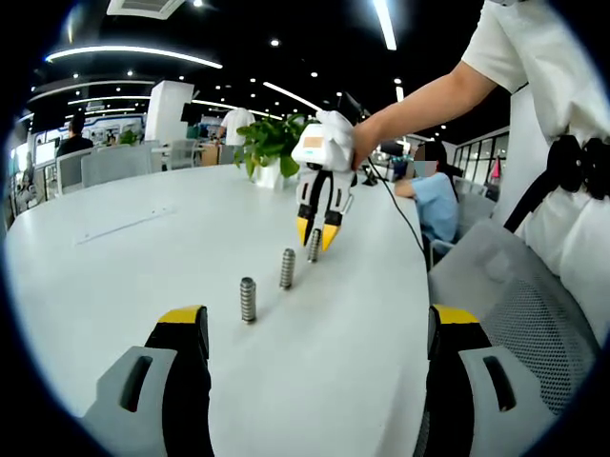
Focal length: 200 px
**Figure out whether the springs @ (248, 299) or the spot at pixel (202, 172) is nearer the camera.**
springs @ (248, 299)

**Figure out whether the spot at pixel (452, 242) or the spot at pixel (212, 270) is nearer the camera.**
spot at pixel (212, 270)

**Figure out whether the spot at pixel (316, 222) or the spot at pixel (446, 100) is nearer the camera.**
spot at pixel (446, 100)

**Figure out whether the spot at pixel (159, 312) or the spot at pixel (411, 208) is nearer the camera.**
spot at pixel (159, 312)

